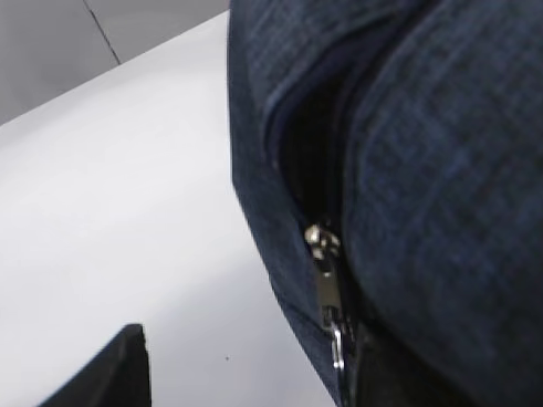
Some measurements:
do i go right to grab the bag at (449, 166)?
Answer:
yes
